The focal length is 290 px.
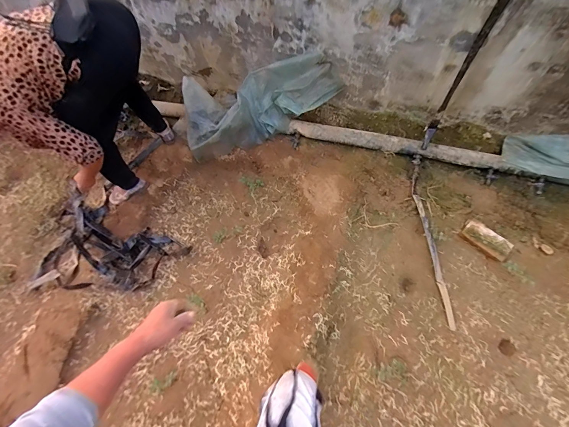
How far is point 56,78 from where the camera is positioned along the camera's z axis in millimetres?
1094

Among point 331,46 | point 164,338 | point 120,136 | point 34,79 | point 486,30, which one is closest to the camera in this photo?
point 164,338

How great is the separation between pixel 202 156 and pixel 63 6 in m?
0.944

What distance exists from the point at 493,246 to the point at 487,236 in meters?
0.057

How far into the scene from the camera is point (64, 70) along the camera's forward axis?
105.4cm

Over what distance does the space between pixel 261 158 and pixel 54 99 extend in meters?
1.020

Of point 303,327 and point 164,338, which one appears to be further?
point 303,327

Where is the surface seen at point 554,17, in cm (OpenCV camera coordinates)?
(105.6, -76.6, 113.4)

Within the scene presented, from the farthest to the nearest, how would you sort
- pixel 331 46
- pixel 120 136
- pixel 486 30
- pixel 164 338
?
pixel 120 136, pixel 331 46, pixel 486 30, pixel 164 338

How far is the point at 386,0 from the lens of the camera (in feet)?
4.062

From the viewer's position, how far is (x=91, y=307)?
1.470 m

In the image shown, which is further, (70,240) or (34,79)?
(70,240)

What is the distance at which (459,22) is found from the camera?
1251 millimetres

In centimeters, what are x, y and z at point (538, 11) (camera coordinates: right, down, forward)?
(99.0, -78.7, 113.0)

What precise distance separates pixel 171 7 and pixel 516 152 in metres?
2.071

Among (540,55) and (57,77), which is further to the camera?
(540,55)

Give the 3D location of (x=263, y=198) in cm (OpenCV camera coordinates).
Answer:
(-12.6, -9.0, 172.8)

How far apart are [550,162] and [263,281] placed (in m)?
1.631

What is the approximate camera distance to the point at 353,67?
1.568 metres

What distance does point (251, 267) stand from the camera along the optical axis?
1.566 meters

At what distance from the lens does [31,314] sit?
150.1 centimetres

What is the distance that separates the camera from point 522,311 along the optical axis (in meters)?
1.371

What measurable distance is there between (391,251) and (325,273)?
1.289 ft
